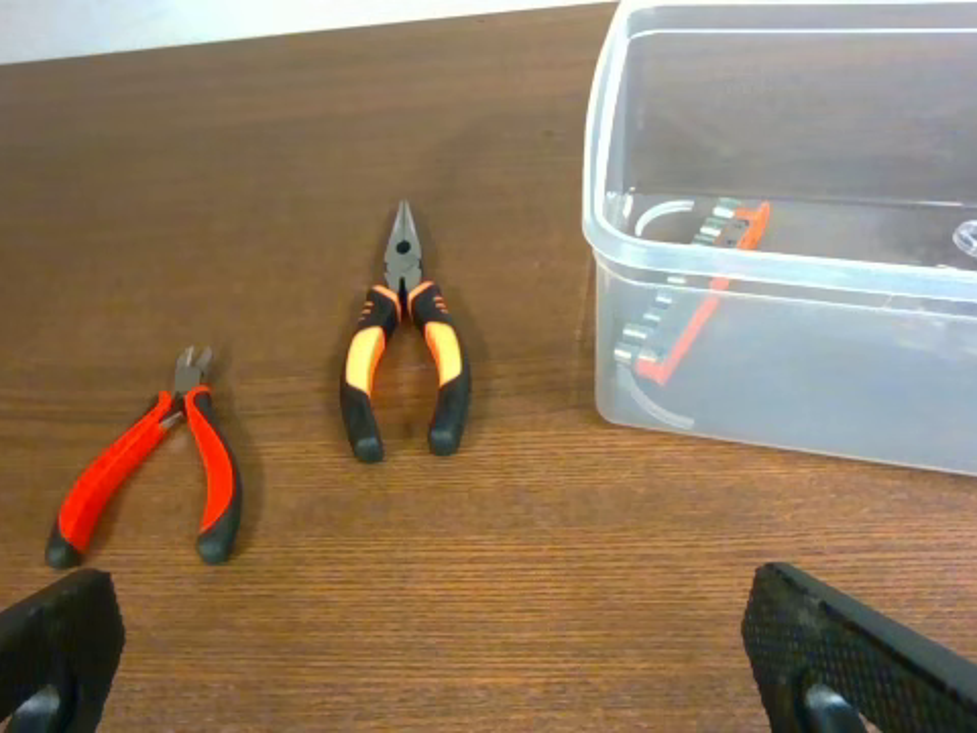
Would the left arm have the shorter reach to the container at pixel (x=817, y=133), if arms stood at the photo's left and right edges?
no

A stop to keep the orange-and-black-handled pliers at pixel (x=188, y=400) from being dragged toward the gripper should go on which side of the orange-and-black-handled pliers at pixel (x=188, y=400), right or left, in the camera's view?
right

